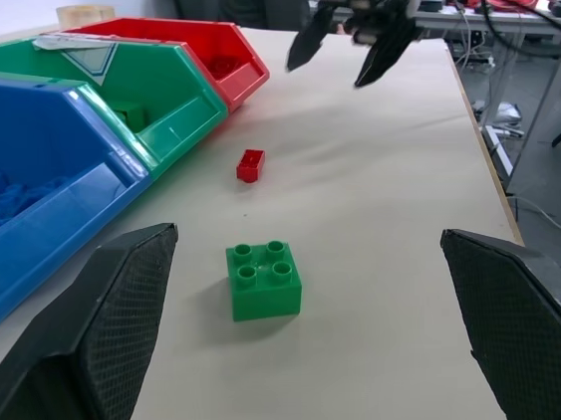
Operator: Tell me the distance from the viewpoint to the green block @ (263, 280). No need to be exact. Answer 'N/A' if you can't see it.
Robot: About 180 millimeters.
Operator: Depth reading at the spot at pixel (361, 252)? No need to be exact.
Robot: It's 224 millimeters away.
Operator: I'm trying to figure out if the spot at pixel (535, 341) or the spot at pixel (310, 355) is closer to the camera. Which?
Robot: Looks like the spot at pixel (535, 341).
